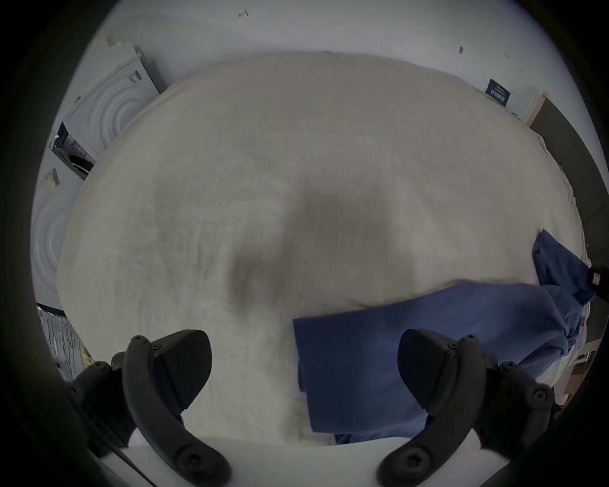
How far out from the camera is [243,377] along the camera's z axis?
113 millimetres

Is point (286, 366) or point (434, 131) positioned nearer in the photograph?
point (286, 366)

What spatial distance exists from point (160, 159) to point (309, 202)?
0.275m

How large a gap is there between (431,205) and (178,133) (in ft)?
1.353

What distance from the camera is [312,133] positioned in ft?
0.628

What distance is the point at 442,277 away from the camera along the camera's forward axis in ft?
0.417

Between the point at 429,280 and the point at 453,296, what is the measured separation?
0.031m

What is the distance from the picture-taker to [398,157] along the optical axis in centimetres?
17.1

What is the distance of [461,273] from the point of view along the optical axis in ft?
0.412

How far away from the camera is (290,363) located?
116mm

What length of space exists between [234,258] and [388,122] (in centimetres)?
25.6

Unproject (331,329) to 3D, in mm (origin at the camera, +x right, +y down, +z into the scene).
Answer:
(20, 63, 122)

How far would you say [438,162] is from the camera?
167 mm

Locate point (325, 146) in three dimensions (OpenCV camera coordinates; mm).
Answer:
(22, -108, 181)

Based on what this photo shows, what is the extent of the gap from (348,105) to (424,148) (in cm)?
12.7

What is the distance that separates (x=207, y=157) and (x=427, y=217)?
26.6 centimetres

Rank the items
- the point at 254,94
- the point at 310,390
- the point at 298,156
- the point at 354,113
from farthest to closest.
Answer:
the point at 254,94, the point at 354,113, the point at 298,156, the point at 310,390

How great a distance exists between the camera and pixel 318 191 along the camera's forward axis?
0.162 meters

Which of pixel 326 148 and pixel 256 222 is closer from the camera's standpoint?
pixel 256 222

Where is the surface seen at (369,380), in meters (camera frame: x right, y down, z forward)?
(0.051, 0.108, 0.110)

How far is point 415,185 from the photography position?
0.517 feet

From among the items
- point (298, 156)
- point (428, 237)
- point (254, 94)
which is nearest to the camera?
point (428, 237)

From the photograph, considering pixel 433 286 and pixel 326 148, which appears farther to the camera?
pixel 326 148
